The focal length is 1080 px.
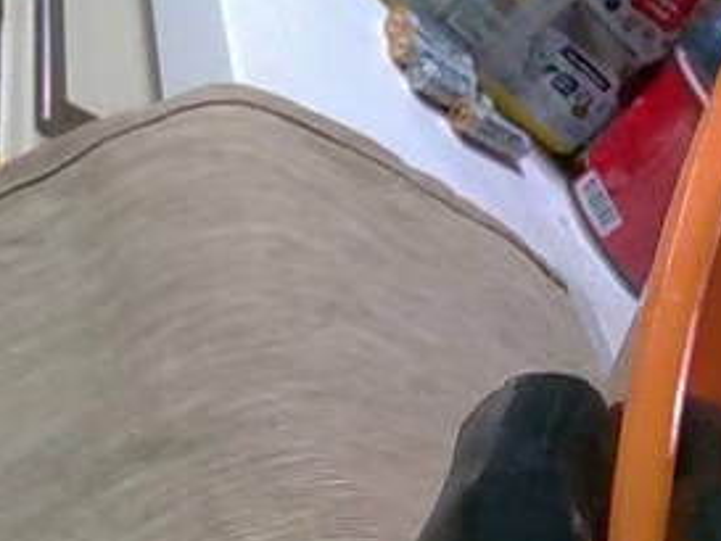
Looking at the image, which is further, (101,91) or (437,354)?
(101,91)

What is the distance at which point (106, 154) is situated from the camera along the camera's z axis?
1.110 ft

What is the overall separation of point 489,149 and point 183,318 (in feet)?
0.780

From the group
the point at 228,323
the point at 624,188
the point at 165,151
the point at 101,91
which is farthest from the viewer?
the point at 624,188

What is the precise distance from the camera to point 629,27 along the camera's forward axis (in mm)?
503

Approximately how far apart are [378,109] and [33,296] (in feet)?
0.527

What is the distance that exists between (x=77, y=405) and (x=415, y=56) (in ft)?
0.771

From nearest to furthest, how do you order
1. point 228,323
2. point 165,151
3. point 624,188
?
point 228,323
point 165,151
point 624,188

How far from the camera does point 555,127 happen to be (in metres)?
0.538

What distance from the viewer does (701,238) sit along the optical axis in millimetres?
84

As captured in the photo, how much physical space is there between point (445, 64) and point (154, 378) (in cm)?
24.1

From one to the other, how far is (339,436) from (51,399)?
0.080 m

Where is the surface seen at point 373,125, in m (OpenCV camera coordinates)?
(0.006, -0.054, 0.413)

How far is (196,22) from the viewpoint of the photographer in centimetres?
38.7

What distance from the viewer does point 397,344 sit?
0.317 meters

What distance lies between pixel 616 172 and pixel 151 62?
22.2cm

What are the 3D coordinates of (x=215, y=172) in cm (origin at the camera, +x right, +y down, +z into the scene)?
(-4.0, -2.7, 32.2)

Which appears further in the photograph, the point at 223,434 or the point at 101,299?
the point at 101,299

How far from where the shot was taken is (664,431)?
74mm

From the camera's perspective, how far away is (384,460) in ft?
0.895

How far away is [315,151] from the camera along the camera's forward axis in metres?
0.355

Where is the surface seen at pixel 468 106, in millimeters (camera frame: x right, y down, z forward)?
(48, -70, 470)

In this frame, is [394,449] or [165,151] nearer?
[394,449]
